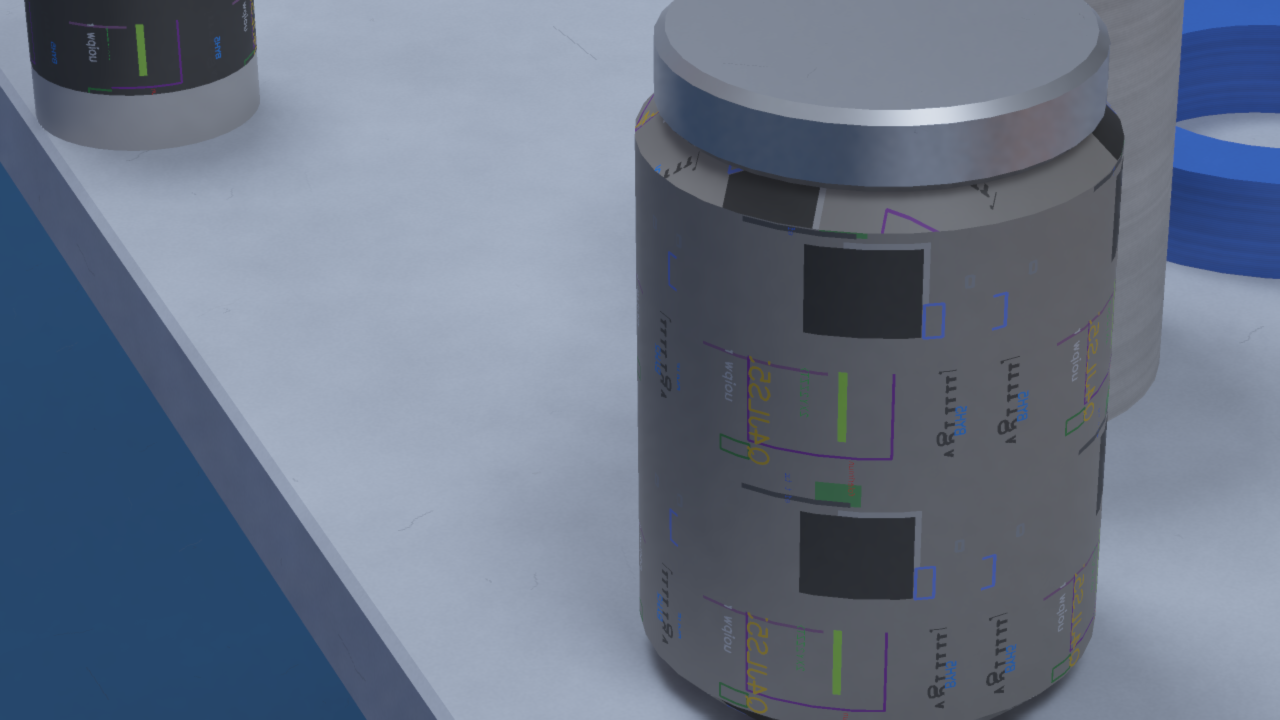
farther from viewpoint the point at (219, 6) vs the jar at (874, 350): The point at (219, 6)
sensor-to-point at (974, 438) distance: 59.4 cm
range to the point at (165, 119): 85.9 cm
